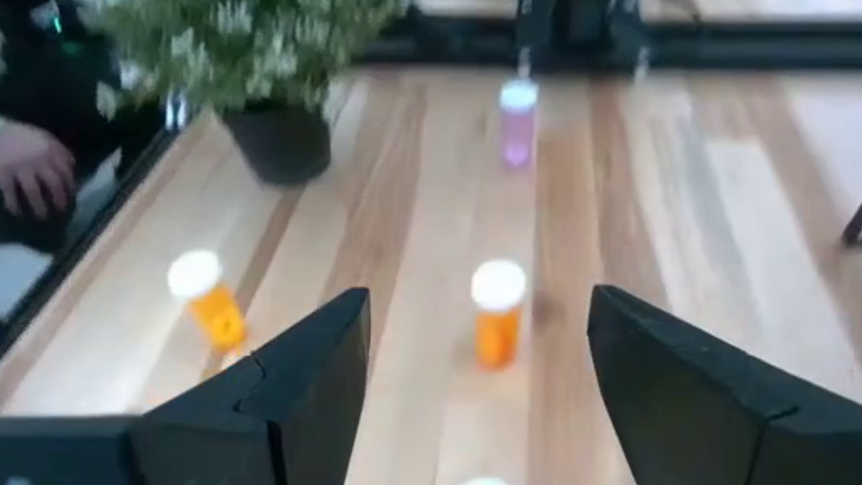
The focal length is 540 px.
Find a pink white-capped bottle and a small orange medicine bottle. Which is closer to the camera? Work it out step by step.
Pink white-capped bottle: at (519, 91), depth: about 39.4 cm
Small orange medicine bottle: at (500, 281), depth: about 26.9 cm
Depths: 26.9 < 39.4
Closer: small orange medicine bottle
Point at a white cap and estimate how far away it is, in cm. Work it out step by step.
Location: (195, 272)
Edge pixels: (168, 275), (220, 275)
Span in the image = 220 - 168 = 52 px
Real span: about 2.9 cm
Depth = focal length * real span / span in the image = 540 * 2.9 / 52 = 30.1 cm
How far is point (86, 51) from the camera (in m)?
0.617
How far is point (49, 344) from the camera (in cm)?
33.6
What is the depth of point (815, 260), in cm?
34.1
